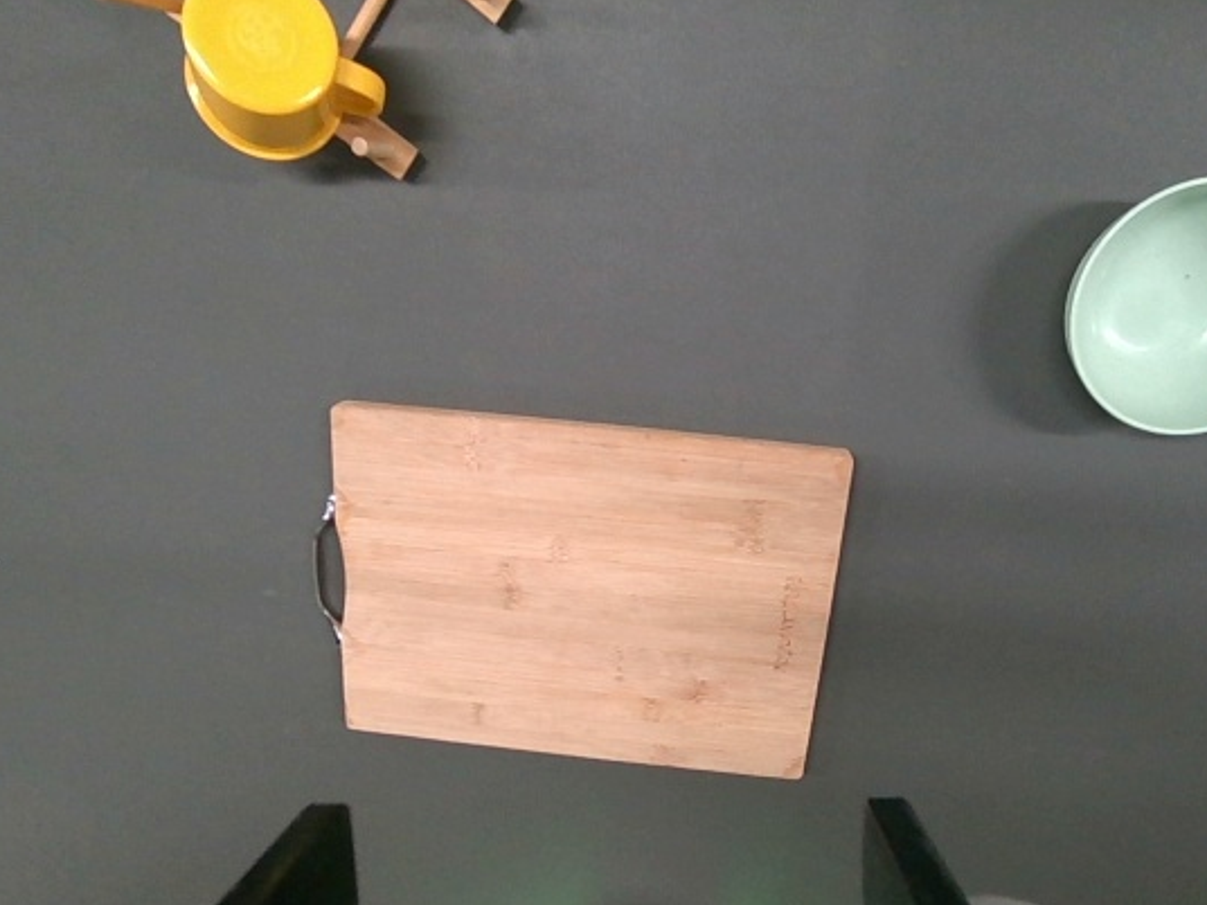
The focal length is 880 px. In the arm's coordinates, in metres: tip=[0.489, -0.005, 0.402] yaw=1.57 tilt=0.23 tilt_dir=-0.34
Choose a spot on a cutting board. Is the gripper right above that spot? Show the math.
Cutting board: at (593, 590)
Where the gripper would land: (699, 434)
Error right in the image ~ -0.072 m
Error up in the image ~ -0.106 m
Image right, in the arm's axes = (cos(yaw), sin(yaw)) = (cos(1.57), sin(1.57)) = (0.001, 1.000)
Image up, in the arm's axes = (-sin(yaw), cos(yaw)) = (-1.000, 0.001)
Move = error right * image right + error up * image up = -0.072 * (0.001, 1.000) + (-0.106) * (-1.000, 0.001) = (0.106, -0.072) m
Goal = tip + move = (0.489, -0.005) + (0.106, -0.072) = (0.595, -0.077) m
Distance to move = sqrt(0.106**2 + (-0.072)**2) = 0.128 m
Lined up (within 0.02 m)? 0.128 >= 0.02, so no
